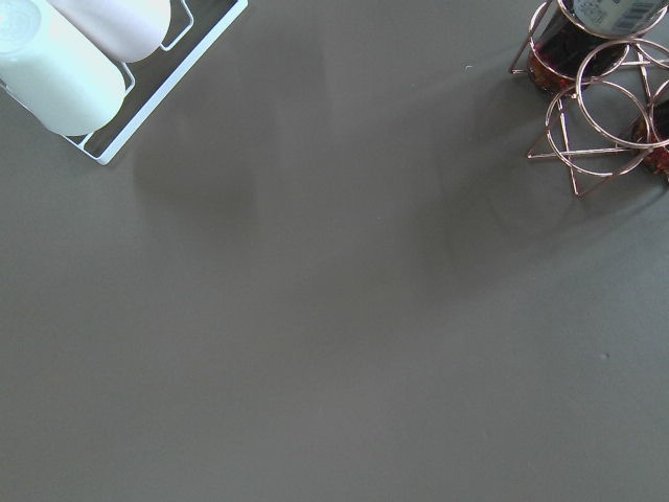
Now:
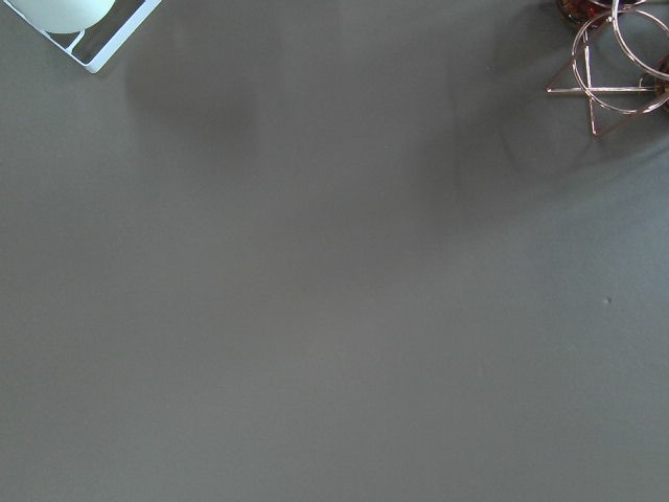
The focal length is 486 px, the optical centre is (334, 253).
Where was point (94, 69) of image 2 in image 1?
[104, 161]
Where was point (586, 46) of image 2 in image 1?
[562, 113]
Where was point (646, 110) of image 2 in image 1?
[622, 172]
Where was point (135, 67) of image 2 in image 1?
[142, 157]
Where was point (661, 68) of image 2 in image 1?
[633, 130]
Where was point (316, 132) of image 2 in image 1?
[312, 207]
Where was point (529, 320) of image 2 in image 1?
[530, 379]
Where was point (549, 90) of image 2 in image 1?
[529, 156]
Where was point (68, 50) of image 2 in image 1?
[80, 146]
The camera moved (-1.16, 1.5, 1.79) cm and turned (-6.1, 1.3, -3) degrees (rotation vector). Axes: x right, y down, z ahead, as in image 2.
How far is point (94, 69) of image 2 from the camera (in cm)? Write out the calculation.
Same point in image 1: (104, 161)
Lens distortion: small
Without the rotation = (104, 161) rotated by (6.1, -1.3, 3) degrees = (90, 92)
Shift in y = 92 − 69 = 23 px
Pixels from centre = 92 − 253 = -161 px
Depth = (focal length × move down − pixels from centre × move ahead) ÷ shift = (486 × 1.5 − (-161) × 1.79) ÷ 23 = (729 − (-288.19)) ÷ 23 = 1017.19 ÷ 23 = 44.2 cm
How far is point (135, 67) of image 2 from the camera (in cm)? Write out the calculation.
Same point in image 1: (142, 157)
Lens distortion: small
Without the rotation = (142, 157) rotated by (6.1, -1.3, 3) degrees = (130, 90)
Shift in y = 90 − 67 = 23 px
Pixels from centre = 90 − 253 = -163 px
Depth = (focal length × move down − pixels from centre × move ahead) ÷ shift = (486 × 1.5 − (-163) × 1.79) ÷ 23 = (729 − (-291.77)) ÷ 23 = 1020.77 ÷ 23 = 44.4 cm
